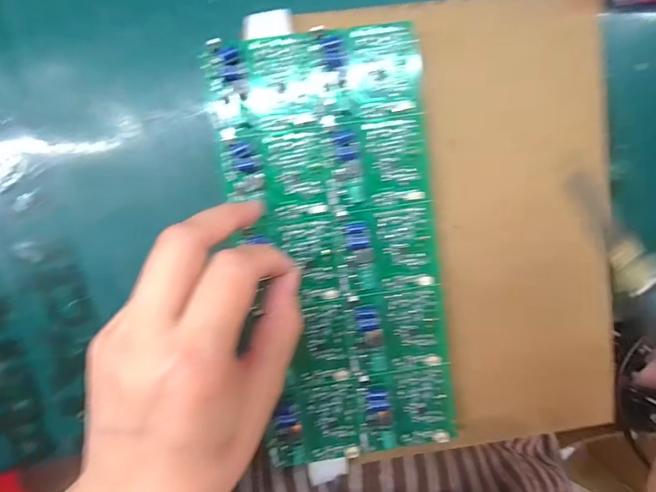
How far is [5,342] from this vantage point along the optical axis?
21.5 cm

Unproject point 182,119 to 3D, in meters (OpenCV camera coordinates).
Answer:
(-0.080, -0.069, 0.211)

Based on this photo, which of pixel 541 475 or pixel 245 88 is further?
pixel 541 475

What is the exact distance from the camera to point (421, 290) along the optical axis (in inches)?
8.35

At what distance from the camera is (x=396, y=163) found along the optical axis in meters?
0.20

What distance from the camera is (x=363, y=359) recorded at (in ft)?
0.70

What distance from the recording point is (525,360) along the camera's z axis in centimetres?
23.7

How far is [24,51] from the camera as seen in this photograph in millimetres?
199

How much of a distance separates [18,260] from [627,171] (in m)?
0.35

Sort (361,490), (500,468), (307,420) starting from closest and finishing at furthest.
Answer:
(307,420)
(361,490)
(500,468)

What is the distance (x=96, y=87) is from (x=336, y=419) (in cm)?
22.2

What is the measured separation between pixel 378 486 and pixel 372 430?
77mm

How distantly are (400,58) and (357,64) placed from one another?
0.88 inches

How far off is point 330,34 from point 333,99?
0.101 feet

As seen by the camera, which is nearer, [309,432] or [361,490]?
[309,432]

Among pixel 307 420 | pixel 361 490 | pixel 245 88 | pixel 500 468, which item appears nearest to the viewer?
pixel 245 88

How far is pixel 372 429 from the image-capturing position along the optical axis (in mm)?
219

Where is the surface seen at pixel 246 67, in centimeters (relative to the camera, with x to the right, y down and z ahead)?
(-4.1, -8.8, 19.2)

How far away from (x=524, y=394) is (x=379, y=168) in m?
0.17

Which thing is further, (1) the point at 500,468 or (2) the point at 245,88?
(1) the point at 500,468

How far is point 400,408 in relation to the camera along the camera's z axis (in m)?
0.22

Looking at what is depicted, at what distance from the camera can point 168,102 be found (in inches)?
8.27

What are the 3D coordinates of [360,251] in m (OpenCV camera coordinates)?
(0.017, 0.003, 0.208)
